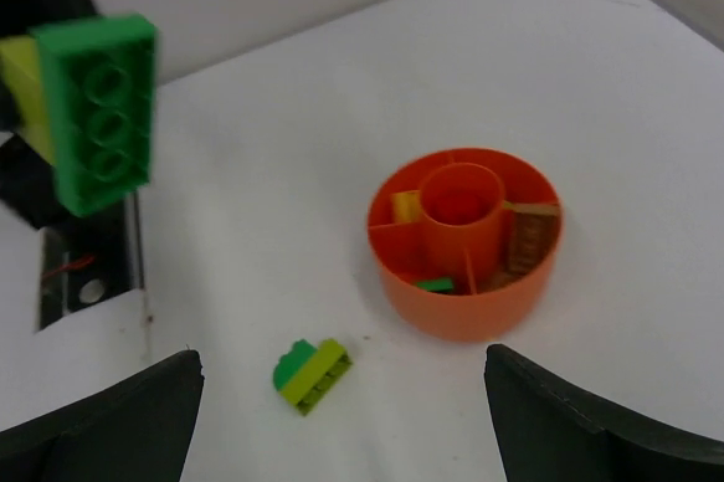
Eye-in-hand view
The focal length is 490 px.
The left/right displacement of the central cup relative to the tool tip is 87 mm right.
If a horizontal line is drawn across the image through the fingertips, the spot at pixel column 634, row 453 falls below it.
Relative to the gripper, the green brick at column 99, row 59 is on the left.
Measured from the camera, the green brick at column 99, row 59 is 127 mm away.
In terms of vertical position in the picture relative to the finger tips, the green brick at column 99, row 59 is further up.
